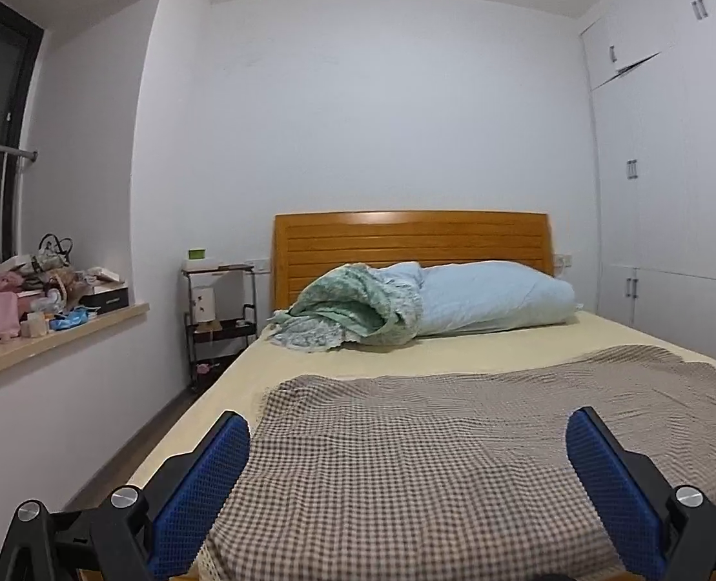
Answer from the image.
Q: Is the checked blanket at column 412, row 451 more than 0.3 meters from where the picture was taken?
A: yes
Q: How far does the black bedside rack lie from the point of view of this shot?
A: Roughly 2.2 meters.
Q: In this picture, how far from the camera is the spot at pixel column 543, row 101?
A: Maybe 2.4 meters.
Q: which is nearer, the green quilt or the spot at pixel column 226, row 199
A: I'd say the green quilt.
Q: Judging by depth only, is the spot at pixel column 674, row 191 nearer to the viewer than the spot at pixel column 451, row 394?
A: no
Q: Give the pixel coordinates of a bed.
A: column 347, row 493
